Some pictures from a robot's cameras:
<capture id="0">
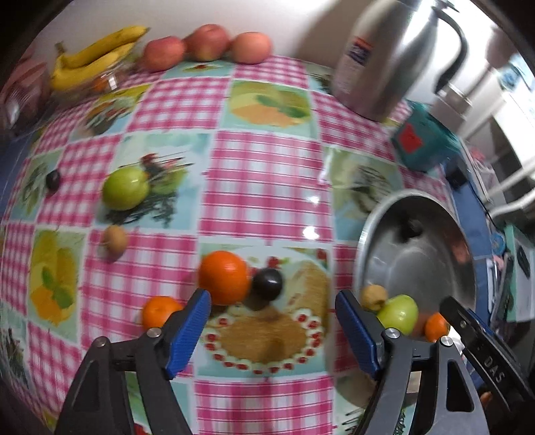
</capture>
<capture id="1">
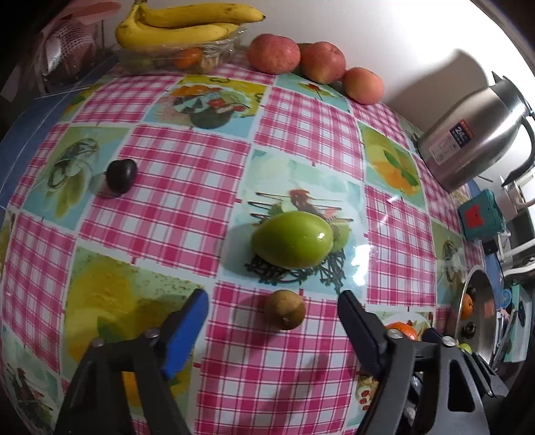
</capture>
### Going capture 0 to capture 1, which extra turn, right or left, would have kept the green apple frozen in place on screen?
right

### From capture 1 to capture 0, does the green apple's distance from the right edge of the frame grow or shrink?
grow

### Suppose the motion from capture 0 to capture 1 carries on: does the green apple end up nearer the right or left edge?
right

